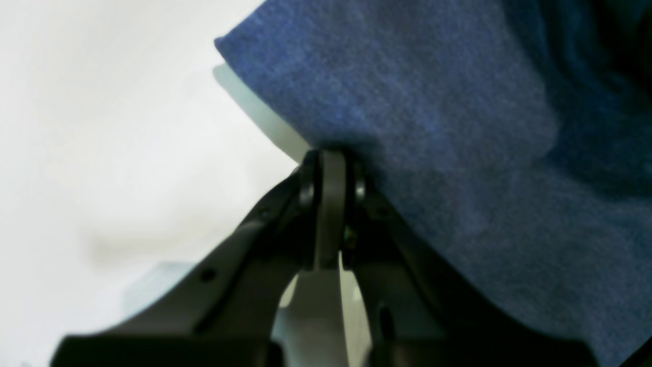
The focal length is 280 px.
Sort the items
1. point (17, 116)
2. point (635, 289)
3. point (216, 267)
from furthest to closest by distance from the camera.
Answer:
point (635, 289), point (17, 116), point (216, 267)

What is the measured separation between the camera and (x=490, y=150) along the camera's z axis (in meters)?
0.135

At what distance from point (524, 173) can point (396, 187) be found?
0.075 m

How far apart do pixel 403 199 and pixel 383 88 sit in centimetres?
4.8

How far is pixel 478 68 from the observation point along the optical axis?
4.92 inches

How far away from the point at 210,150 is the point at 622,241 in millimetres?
210

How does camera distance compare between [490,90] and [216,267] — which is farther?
[490,90]

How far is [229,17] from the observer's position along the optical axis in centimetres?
11.1

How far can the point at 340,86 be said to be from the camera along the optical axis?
10.9 cm

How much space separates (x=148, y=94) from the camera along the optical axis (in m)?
0.109

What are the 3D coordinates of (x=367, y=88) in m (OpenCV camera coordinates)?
(0.014, -0.039, 0.111)

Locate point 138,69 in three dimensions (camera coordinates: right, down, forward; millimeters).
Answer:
(-75, -45, 106)

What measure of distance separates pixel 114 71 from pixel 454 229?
0.513ft

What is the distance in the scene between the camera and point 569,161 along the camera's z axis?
14.5cm

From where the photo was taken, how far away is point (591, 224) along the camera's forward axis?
0.144 metres

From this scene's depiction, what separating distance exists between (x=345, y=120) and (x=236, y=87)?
0.158 feet

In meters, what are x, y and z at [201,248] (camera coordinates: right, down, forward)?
(-0.055, 0.027, 0.118)

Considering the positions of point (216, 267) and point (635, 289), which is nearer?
point (216, 267)

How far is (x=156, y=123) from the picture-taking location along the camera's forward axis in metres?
0.110

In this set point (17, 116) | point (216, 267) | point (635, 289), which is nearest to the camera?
point (216, 267)

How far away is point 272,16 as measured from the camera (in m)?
0.100

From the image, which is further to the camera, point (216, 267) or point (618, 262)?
point (618, 262)

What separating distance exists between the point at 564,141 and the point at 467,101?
6.3 centimetres
